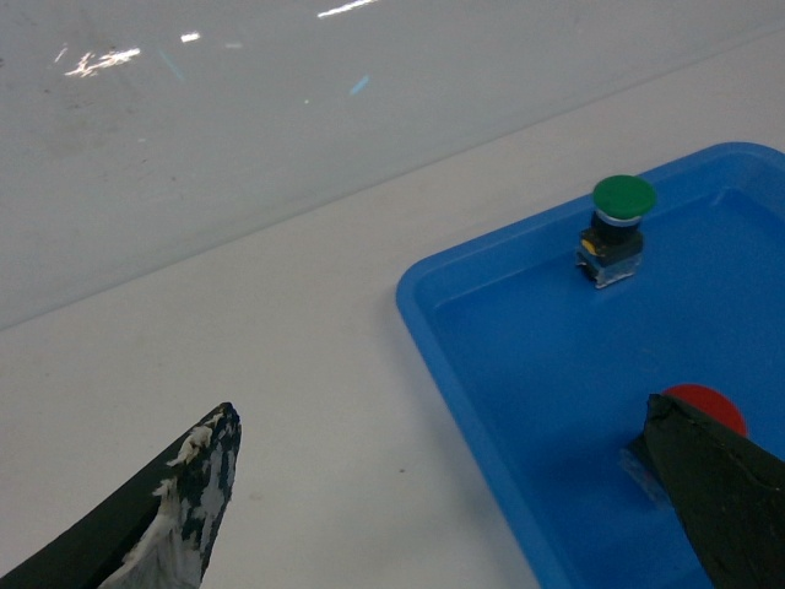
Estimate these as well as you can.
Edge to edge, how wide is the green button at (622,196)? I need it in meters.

Around 0.038 meters.

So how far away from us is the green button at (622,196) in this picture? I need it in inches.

Around 12.4 inches.

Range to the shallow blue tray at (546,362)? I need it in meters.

Around 0.334 meters.

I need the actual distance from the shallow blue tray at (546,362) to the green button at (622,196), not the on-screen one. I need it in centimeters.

Around 11.8 centimeters.

